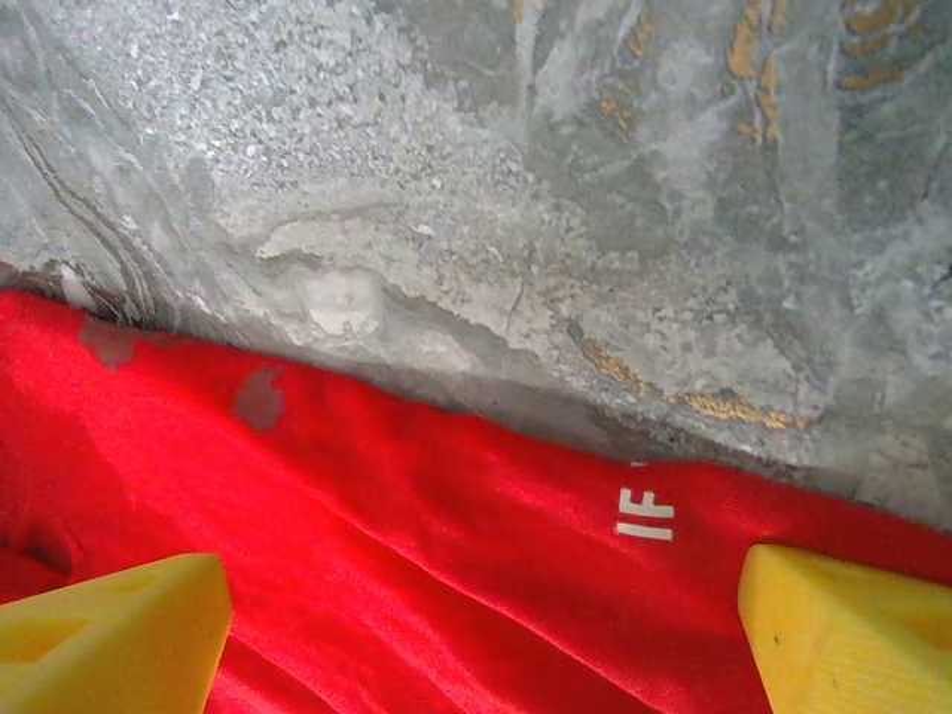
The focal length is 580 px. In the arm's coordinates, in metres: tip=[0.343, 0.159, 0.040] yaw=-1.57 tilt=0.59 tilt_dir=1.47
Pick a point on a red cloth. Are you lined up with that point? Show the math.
Red cloth: pixel (427, 558)
Going straight down, the gripper lands at: (540, 515)
Gap right in the picture ~ -0.022 m
Gap up in the picture ~ -0.015 m
Picture right, in the arm's axes = (cos(yaw), sin(yaw)) = (cos(-1.57), sin(-1.57)) = (0.001, -1.000)
Picture up, in the arm's axes = (-sin(yaw), cos(yaw)) = (1.000, 0.001)
Move = gap right * picture right + gap up * picture up = -0.022 * (0.001, -1.000) + (-0.015) * (1.000, 0.001) = (-0.015, 0.022) m
Goal = tip + move = (0.343, 0.159) + (-0.015, 0.022) = (0.328, 0.181) m
Length of the move = sqrt((-0.015)**2 + 0.022**2) = 0.027 m
Lined up (within 0.02 m)? 0.027 >= 0.02, so no
